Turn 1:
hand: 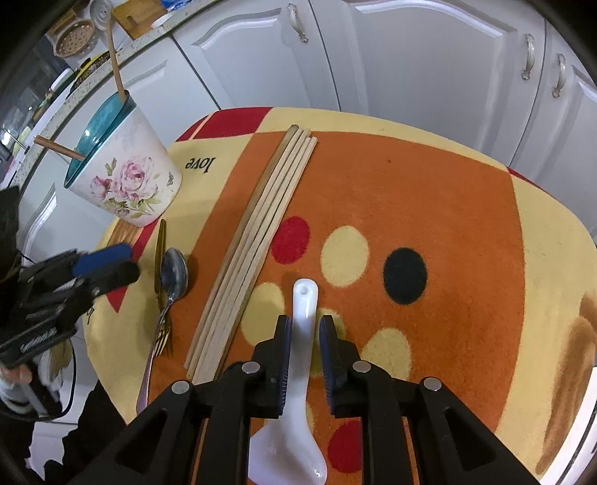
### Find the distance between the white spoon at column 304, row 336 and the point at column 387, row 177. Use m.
0.127

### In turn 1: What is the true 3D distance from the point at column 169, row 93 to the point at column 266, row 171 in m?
0.639

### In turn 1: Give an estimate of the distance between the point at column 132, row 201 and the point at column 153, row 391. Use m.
0.185

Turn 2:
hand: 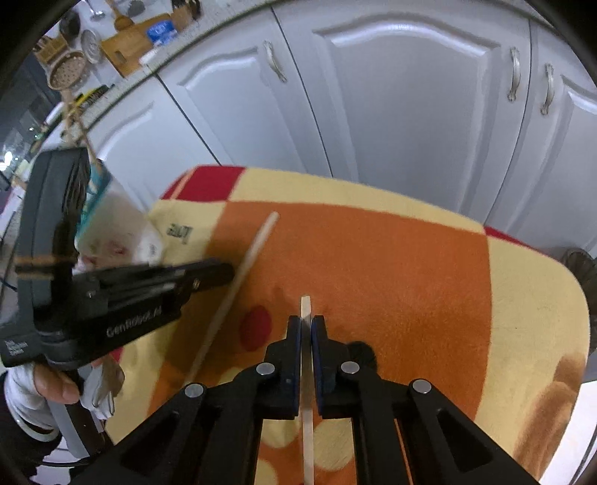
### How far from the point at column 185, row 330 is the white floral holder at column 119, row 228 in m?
0.129

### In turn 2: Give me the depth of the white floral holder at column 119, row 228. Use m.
0.183

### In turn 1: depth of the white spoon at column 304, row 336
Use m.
0.124

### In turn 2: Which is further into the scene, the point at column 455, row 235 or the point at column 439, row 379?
point at column 455, row 235

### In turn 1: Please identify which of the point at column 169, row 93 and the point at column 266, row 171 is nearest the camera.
point at column 266, row 171

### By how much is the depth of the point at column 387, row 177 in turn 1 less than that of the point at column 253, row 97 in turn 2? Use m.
0.291

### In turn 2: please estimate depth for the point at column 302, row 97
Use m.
0.407

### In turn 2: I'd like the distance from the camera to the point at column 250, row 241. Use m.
0.210

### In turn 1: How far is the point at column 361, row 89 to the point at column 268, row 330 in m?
0.533

